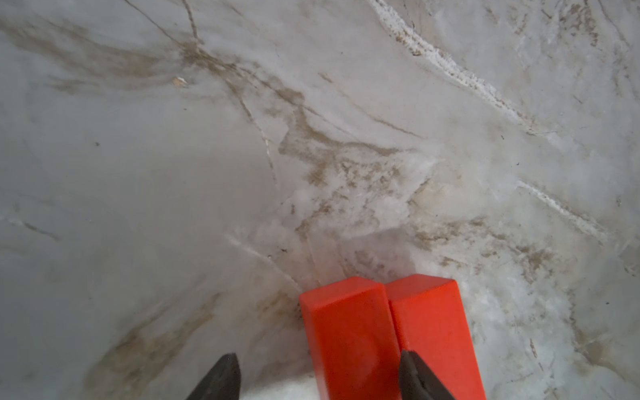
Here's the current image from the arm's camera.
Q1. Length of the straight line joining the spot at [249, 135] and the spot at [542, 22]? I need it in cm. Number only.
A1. 19.6

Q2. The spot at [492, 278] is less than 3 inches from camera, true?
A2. No.

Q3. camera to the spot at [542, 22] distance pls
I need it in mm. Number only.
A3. 177

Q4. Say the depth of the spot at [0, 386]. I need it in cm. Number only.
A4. 9.5

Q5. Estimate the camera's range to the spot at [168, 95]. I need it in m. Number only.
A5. 0.124

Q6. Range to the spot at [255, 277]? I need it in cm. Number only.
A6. 11.9

